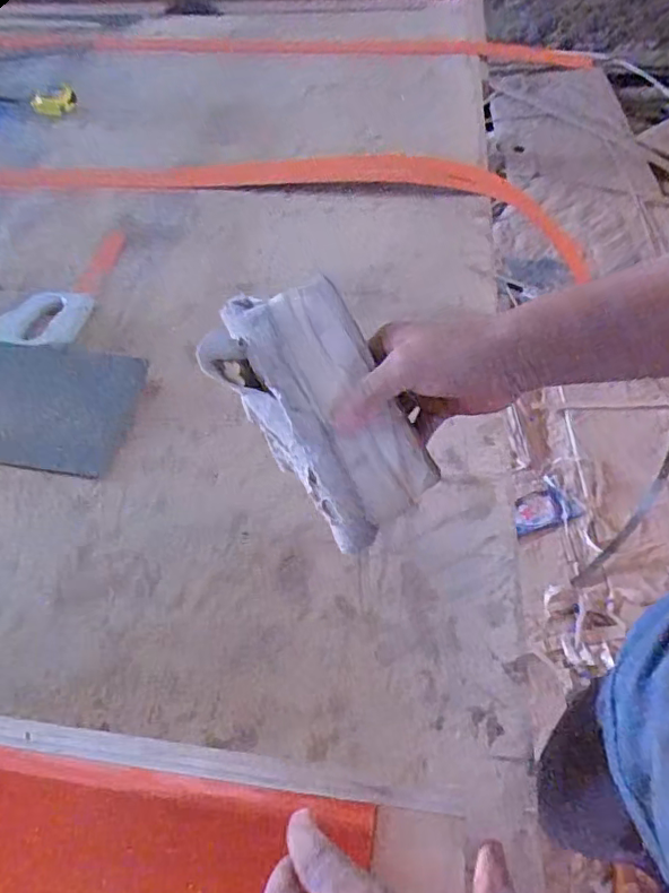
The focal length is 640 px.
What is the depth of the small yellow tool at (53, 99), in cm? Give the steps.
Edge pixels: (31, 108), (76, 96)
Actual size across the line of sight ≈ 9.5 cm
Size in pixels = √((76 − 31)² + (108 − 96)²) = 47 px
Depth = focal length × actual size / size in pixels = 640 × 9.5 / 47 = 129.4 cm
